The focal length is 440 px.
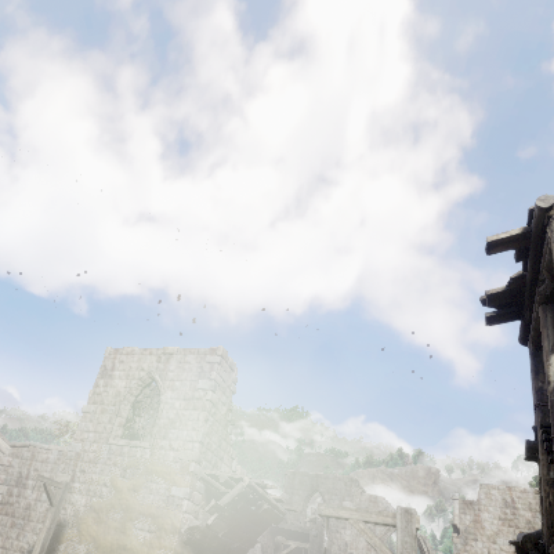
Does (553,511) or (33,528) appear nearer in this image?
(553,511)

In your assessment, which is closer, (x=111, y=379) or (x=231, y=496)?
(x=231, y=496)

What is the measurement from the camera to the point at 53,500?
13369 millimetres

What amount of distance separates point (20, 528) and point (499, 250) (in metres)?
20.1

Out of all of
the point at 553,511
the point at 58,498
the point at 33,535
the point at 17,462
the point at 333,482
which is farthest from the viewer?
the point at 333,482

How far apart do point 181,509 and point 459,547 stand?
26.1 m

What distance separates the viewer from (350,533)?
3310 cm

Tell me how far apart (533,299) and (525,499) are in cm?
2817

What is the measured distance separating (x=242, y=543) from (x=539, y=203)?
15818mm

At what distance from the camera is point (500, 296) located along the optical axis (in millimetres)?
11566

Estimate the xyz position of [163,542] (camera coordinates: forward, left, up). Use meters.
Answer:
(13.36, 3.82, -8.96)

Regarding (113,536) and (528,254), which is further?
(113,536)

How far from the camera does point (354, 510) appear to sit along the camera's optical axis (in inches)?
275

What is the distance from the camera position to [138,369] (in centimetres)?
1839

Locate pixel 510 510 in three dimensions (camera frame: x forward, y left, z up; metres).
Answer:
(31.76, -16.34, -16.82)

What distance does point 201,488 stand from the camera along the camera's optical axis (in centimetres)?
1516

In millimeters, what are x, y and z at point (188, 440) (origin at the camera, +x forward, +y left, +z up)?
(15604, 3366, -6185)

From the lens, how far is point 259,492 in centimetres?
1551

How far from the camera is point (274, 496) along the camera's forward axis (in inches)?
651

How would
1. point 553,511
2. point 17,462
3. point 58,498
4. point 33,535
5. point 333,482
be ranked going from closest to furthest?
point 553,511
point 58,498
point 33,535
point 17,462
point 333,482

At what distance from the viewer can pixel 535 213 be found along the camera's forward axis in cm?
947

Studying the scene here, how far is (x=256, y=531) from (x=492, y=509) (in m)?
22.8

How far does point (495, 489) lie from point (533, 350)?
2663cm
